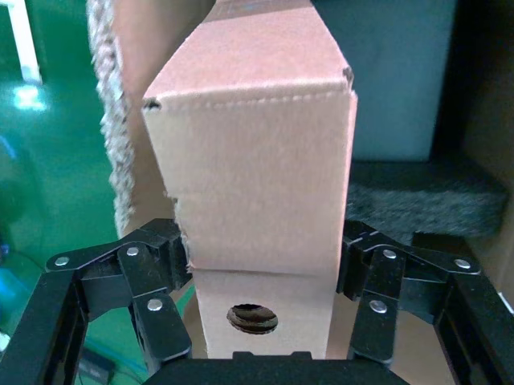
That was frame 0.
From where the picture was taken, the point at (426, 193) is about 34.1 centimeters away.
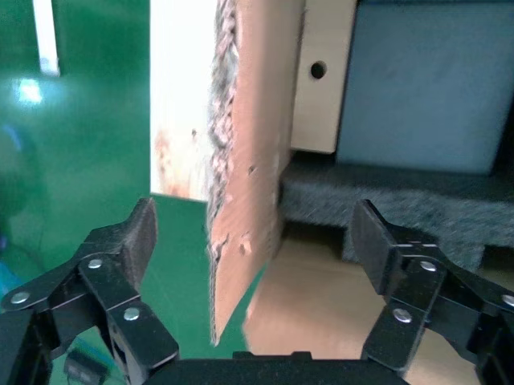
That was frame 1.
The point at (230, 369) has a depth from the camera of 7.4 centimeters.
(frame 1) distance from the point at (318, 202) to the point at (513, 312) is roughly 29.7 centimeters
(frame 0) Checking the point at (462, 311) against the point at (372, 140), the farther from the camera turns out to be the point at (372, 140).
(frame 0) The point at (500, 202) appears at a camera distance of 32.7 centimeters.
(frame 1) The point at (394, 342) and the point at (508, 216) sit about 32.3 centimeters from each other.
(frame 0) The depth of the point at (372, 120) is 43.0 centimeters.
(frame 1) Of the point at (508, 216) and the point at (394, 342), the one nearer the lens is the point at (394, 342).
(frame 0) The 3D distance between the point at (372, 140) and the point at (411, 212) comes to 12.1 centimeters.
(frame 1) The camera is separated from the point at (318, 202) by 39.6 centimeters.
